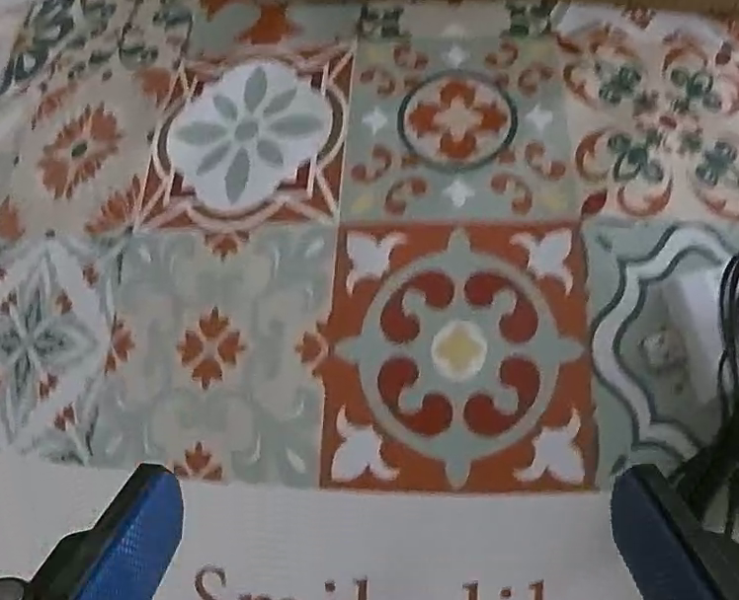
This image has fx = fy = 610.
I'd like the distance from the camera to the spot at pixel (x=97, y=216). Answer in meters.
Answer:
Roughly 0.257 m from the viewpoint.
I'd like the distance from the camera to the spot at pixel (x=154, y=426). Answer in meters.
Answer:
Roughly 0.217 m from the viewpoint.
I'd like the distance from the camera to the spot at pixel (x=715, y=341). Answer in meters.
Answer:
Roughly 0.178 m from the viewpoint.
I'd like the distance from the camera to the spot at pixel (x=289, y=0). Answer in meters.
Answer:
Roughly 0.290 m from the viewpoint.
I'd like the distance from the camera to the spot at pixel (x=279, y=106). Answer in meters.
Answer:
Roughly 0.263 m from the viewpoint.
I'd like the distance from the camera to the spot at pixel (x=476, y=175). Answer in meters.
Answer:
Roughly 0.234 m from the viewpoint.
